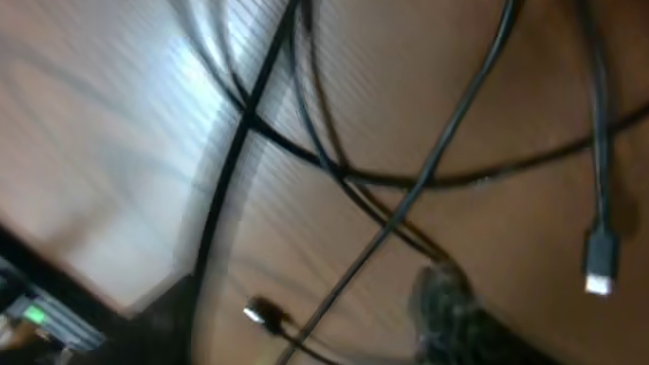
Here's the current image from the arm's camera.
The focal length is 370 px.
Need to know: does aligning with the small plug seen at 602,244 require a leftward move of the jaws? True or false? false
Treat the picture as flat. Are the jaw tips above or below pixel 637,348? above
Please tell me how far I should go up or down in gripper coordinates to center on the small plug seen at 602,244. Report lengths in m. down 0.037 metres
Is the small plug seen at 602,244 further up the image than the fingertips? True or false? true
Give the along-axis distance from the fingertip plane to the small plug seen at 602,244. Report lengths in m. 0.078 metres
